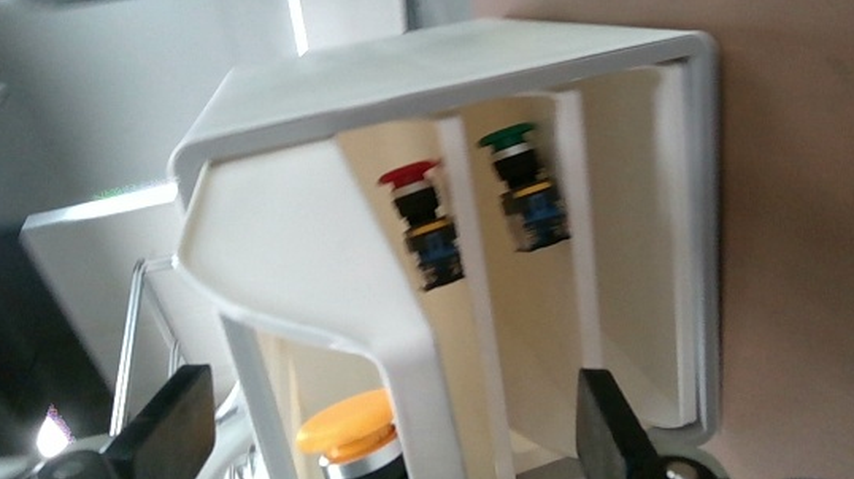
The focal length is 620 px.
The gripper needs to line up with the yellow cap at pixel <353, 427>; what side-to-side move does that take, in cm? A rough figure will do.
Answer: Around 3 centimeters left.
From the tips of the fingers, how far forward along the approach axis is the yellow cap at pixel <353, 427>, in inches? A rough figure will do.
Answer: 6 inches or so.
